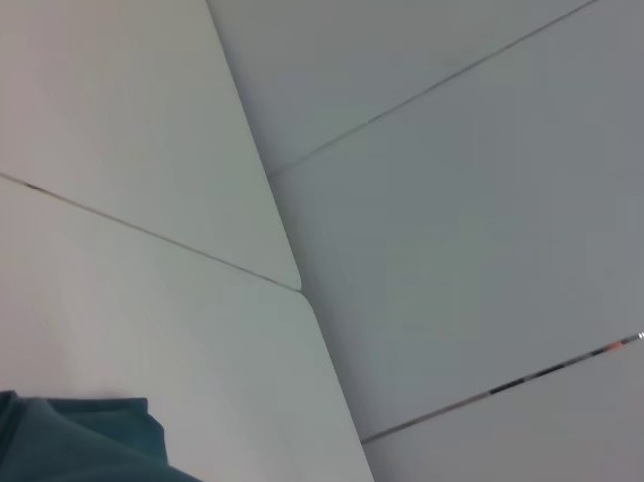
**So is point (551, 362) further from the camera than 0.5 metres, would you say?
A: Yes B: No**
A

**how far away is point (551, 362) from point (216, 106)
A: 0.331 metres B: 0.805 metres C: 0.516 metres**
C

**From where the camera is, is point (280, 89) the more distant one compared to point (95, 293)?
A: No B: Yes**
B

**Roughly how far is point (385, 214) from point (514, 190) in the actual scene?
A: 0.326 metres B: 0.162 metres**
B

